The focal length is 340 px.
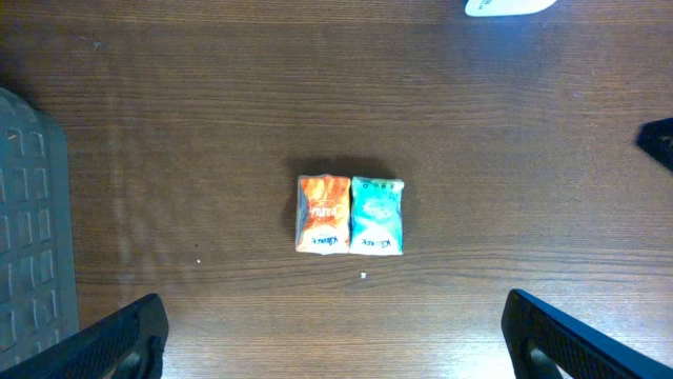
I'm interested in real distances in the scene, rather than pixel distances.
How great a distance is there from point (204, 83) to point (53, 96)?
15.2 cm

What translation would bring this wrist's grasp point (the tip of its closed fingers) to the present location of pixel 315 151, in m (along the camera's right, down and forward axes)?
(-0.021, -0.074, 0.258)

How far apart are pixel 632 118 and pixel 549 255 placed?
0.173m

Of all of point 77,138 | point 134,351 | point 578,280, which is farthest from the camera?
point 578,280

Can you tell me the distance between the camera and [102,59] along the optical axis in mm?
340

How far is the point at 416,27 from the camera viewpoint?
351mm

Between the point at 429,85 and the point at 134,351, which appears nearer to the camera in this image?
the point at 134,351

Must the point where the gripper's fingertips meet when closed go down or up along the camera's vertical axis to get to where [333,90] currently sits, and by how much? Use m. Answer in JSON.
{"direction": "up", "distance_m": 0.137}

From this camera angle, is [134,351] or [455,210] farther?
[455,210]

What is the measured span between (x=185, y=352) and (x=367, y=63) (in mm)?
357

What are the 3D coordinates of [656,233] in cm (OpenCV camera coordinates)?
(35.2, 4.7, 37.3)

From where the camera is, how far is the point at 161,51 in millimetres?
342

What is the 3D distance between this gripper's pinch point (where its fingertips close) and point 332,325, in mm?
290

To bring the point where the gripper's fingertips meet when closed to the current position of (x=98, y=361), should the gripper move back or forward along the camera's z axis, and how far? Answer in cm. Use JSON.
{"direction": "back", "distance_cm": 2.6}

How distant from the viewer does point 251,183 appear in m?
0.353

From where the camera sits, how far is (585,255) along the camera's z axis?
1.216ft

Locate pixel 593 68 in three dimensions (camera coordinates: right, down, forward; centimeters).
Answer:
(27.3, -12.9, 36.1)

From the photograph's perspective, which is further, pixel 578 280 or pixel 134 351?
pixel 578 280

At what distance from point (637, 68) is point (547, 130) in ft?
0.387

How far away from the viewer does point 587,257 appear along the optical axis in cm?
37.1

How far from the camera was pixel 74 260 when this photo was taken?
0.348 metres

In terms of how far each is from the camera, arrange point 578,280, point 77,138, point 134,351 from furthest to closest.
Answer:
point 578,280 → point 77,138 → point 134,351

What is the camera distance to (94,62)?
34.0 centimetres

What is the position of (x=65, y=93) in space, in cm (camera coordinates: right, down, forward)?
(-27.4, -9.8, 34.1)

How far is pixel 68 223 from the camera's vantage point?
0.340m

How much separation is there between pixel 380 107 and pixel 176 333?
12.55 inches

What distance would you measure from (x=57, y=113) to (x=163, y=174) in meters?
0.122
